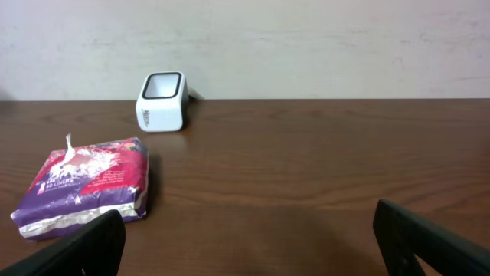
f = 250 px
(1) sideways offset the packet vs gripper
A. right 7.0 inches B. left 7.0 inches
Solution: B
(2) Given the gripper's current pointing direction, how far ahead of the fingertips is the packet?
A. 6.6 inches B. 13.0 inches
Solution: A
